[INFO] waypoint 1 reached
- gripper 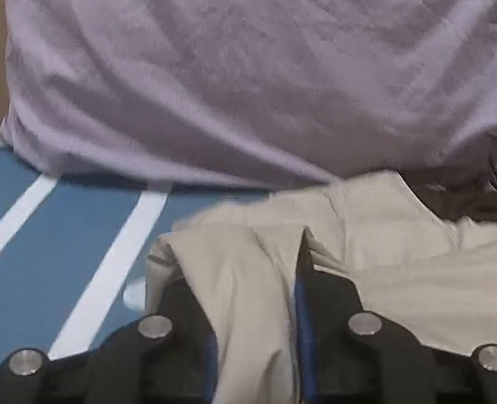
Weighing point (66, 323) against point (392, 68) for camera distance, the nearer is point (66, 323).
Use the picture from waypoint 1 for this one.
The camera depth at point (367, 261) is 13.6 inches.
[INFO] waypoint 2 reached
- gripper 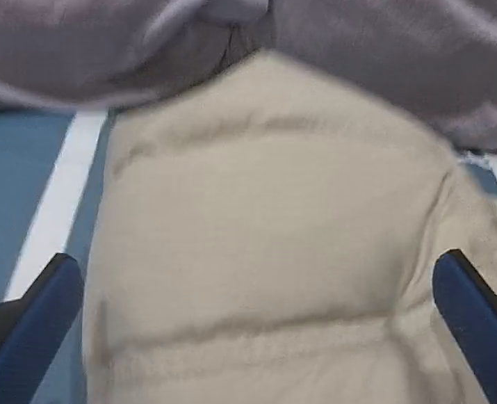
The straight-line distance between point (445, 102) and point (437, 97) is 0.4 inches.
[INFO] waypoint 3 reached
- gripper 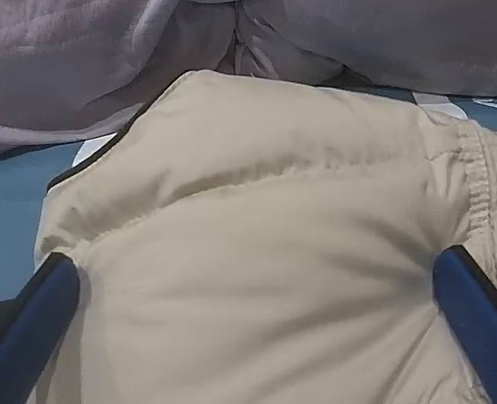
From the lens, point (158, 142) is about 4.6 inches away.
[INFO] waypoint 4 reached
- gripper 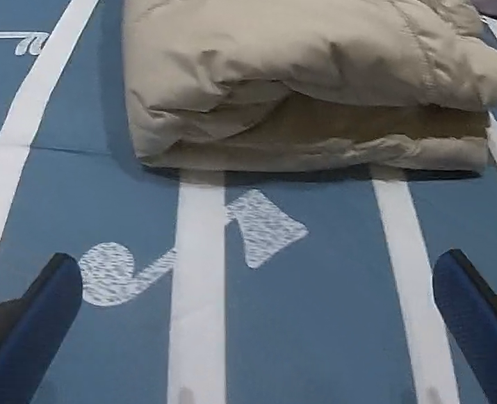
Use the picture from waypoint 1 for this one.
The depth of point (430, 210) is 16.3 inches.
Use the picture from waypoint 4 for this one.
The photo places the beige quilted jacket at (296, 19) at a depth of 8.1 inches.
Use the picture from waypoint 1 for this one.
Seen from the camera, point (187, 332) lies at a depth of 3.4 inches.
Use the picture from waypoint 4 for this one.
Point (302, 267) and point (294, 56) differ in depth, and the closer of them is point (294, 56).
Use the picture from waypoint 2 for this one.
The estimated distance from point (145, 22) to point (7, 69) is 5.0 inches.
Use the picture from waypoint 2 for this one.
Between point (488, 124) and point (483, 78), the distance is 2.1 inches.
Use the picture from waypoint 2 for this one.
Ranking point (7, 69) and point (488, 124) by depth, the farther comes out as point (488, 124).
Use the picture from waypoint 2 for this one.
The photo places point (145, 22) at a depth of 12.3 inches.
